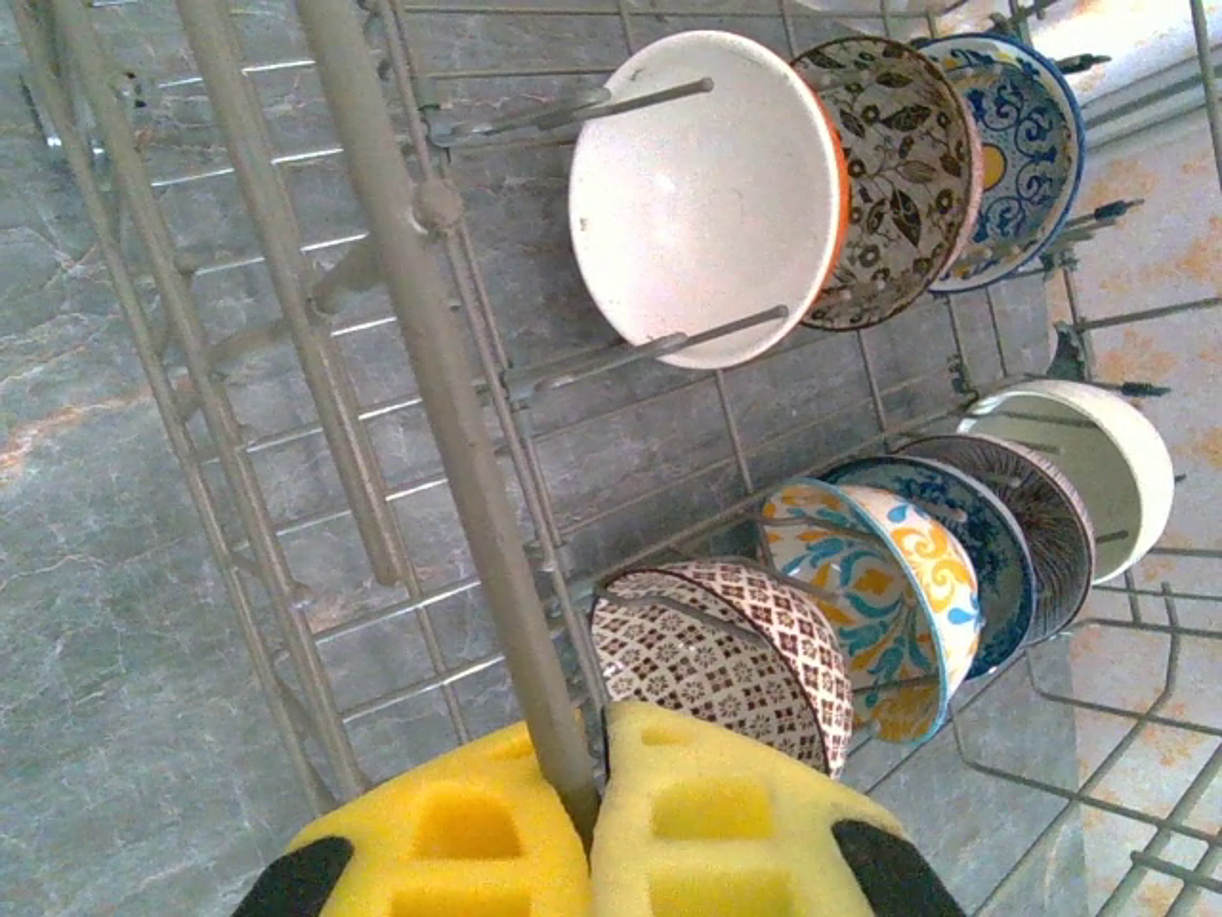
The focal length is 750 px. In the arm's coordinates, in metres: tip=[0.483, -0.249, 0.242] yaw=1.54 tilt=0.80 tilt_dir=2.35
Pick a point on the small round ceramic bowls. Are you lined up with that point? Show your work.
Small round ceramic bowls: pixel (711, 191)
Going straight down, the gripper lands at: (271, 609)
Gap right in the picture ~ 0.139 m
Gap up in the picture ~ 0.157 m
Picture right, in the arm's axes = (cos(yaw), sin(yaw)) = (cos(1.54), sin(1.54)) = (0.031, 1.000)
Picture up, in the arm's axes = (-sin(yaw), cos(yaw)) = (-1.000, 0.031)
Move = gap right * picture right + gap up * picture up = 0.139 * (0.031, 1.000) + 0.157 * (-1.000, 0.031) = (-0.153, 0.144) m
Goal = tip + move = (0.483, -0.249) + (-0.153, 0.144) = (0.330, -0.105) m
Length of the move = sqrt((-0.153)**2 + 0.144**2) = 0.210 m
Lined up (within 0.02 m)? 0.210 >= 0.02, so no
